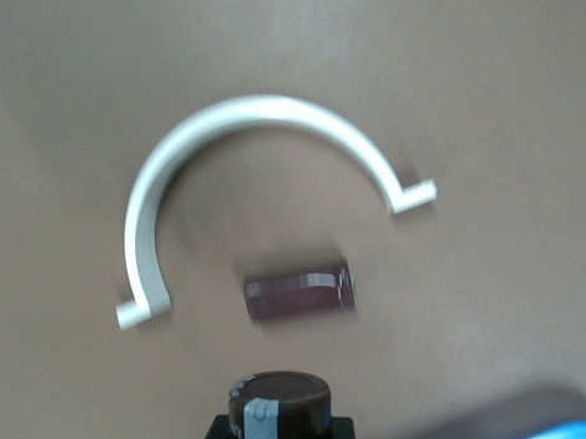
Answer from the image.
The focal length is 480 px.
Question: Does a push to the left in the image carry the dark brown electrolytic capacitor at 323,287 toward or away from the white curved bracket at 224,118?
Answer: toward

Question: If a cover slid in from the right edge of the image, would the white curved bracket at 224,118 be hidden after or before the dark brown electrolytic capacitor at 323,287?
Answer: after

